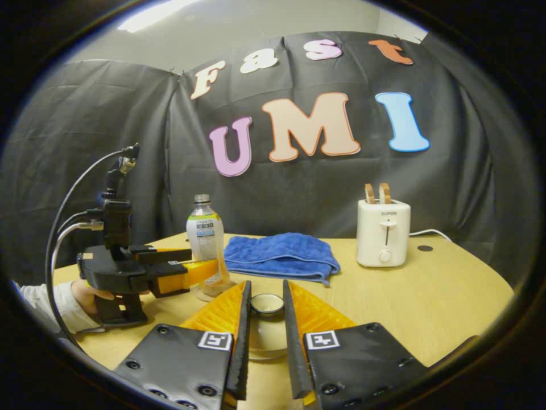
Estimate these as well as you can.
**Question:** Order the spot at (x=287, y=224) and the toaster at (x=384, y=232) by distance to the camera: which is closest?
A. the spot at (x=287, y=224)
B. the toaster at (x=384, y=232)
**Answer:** B

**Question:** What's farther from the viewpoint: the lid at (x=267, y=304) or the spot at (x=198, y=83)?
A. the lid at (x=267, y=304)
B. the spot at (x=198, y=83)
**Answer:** B

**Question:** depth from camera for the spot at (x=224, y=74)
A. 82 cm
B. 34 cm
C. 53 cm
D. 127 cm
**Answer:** A

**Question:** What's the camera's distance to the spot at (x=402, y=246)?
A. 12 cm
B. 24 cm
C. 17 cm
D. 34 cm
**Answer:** D

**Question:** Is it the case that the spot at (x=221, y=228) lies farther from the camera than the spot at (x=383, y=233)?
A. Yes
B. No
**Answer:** B

